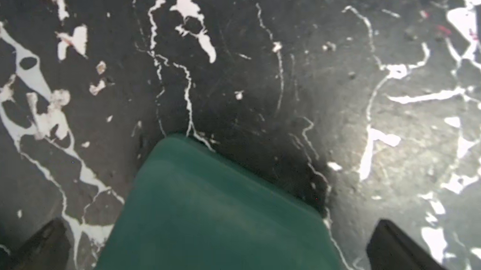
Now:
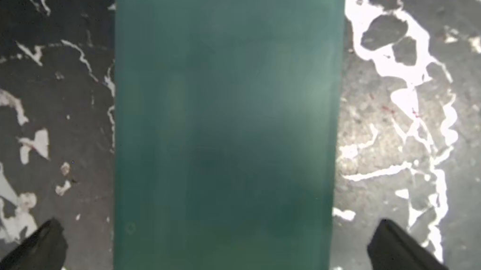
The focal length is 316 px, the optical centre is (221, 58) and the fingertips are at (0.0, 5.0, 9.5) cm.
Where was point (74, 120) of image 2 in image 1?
[114, 18]
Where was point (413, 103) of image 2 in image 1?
[471, 24]
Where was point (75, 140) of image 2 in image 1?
[113, 39]
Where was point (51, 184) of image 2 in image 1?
[85, 82]
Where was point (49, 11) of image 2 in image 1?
out of view
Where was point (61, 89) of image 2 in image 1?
out of view
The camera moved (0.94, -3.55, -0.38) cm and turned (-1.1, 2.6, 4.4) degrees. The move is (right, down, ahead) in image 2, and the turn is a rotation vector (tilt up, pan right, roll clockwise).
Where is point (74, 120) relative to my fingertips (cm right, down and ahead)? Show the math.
Same point in image 1: (114, 18)
Lens distortion: small
Corrected for the turn = (114, 18) rotated by (1.1, -2.6, -4.4) degrees = (94, 20)
Parallax in y = 20 - 120 = -100 px
Pixels from centre = 20 - 58 = -38 px
Depth = (focal length × move down - pixels from centre × move ahead) / parallax = (316 × (-3.55) - (-38) × (-0.38)) / (-100) = (-1121.8 - 14.44) / (-100) = -1136.24 / (-100) = 11.4 cm
Right of the camera = (x - centre x) × depth / focal length = (74 - 221) × 11.4 / 316 = -5.3 cm
Down from the camera = (y - centre y) × depth / focal length = (120 - 58) × 11.4 / 316 = 2.2 cm
Offset = (right, down, depth) - fingertips = (-5.3, 2.2, 11.4) - (0.0, 5.0, 9.5) = (-5.3, -2.8, 1.9) cm
Between the fingers? no
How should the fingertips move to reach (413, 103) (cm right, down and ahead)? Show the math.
Same point in image 1: (471, 24)
Lens distortion: small
Corrected for the turn = (471, 24) rotated by (1.1, -2.6, -4.4) degrees = (446, 1)
Parallax in y = 1 - 103 = -102 px
Pixels from centre = 1 - 58 = -57 px
Depth = (focal length × move down - pixels from centre × move ahead) / parallax = (316 × (-3.55) - (-57) × (-0.38)) / (-102) = (-1121.8 - 21.66) / (-102) = -1143.46 / (-102) = 11.2 cm
Right of the camera = (x - centre x) × depth / focal length = (413 - 221) × 11.2 / 316 = 6.8 cm
Down from the camera = (y - centre y) × depth / focal length = (103 - 58) × 11.2 / 316 = 1.6 cm
Offset = (right, down, depth) - fingertips = (6.8, 1.6, 11.2) - (0.0, 5.0, 9.5) = (6.8, -3.4, 1.7) cm
Between the fingers? no
